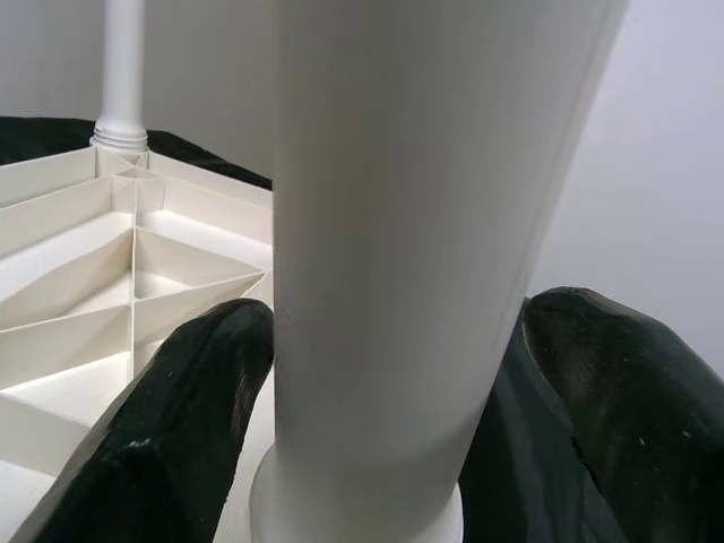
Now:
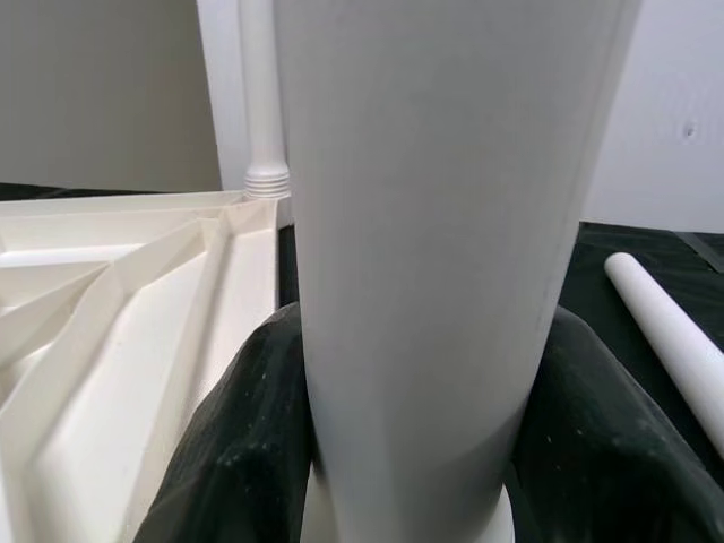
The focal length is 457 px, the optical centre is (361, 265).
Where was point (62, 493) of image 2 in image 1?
out of view
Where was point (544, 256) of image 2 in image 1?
moved
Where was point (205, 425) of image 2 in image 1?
on the gripper
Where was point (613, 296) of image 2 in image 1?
out of view
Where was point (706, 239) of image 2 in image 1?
out of view
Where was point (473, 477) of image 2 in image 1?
on the gripper
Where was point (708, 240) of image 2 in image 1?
out of view
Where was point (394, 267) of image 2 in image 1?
out of view
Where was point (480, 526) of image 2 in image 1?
on the gripper
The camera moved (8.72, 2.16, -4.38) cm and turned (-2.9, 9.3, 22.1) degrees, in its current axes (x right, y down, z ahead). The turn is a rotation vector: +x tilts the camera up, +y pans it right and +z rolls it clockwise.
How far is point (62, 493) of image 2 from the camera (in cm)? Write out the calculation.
In image 1: out of view, so can't triangulate
Estimated depth ≈ 19.0 cm
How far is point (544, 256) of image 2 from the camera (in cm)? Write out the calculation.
In image 1: it moved, so can't triangulate
Estimated depth ≈ 5.4 cm
